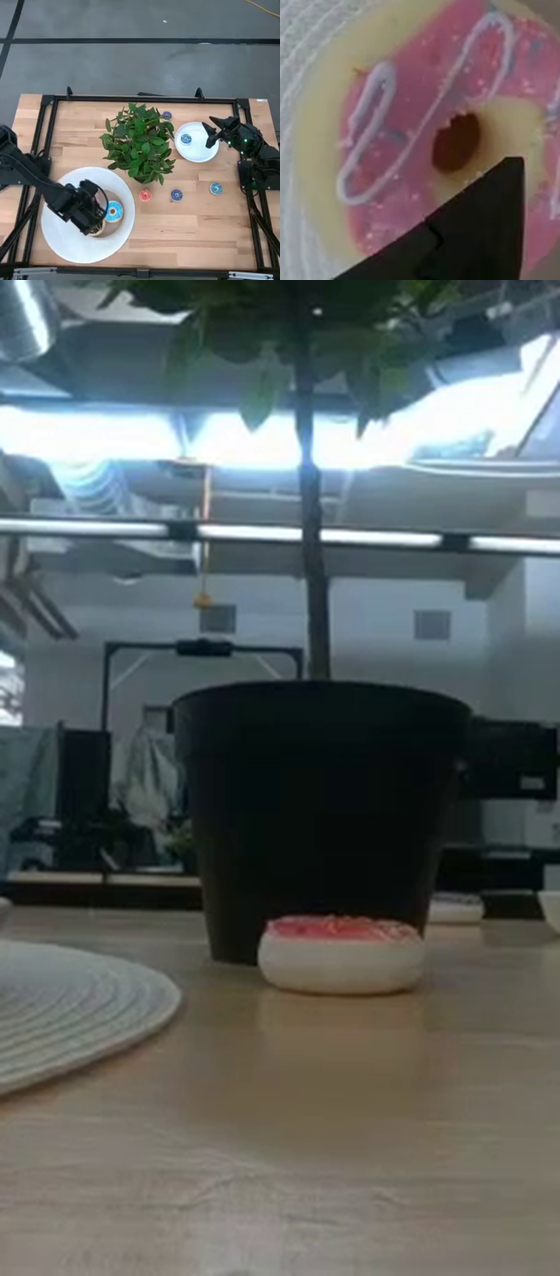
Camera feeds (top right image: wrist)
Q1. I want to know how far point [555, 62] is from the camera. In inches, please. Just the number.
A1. 5.8

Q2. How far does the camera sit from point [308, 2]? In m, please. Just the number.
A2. 0.183

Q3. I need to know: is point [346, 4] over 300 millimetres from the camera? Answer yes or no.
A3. no

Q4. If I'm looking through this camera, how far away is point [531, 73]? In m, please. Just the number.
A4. 0.146

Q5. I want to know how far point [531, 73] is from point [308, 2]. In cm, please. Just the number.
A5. 8.3

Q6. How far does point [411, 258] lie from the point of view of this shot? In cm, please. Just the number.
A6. 6.8

